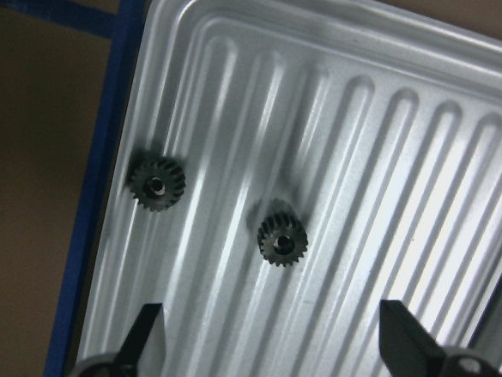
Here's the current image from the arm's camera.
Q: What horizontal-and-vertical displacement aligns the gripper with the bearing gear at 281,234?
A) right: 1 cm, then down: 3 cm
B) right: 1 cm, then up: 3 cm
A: B
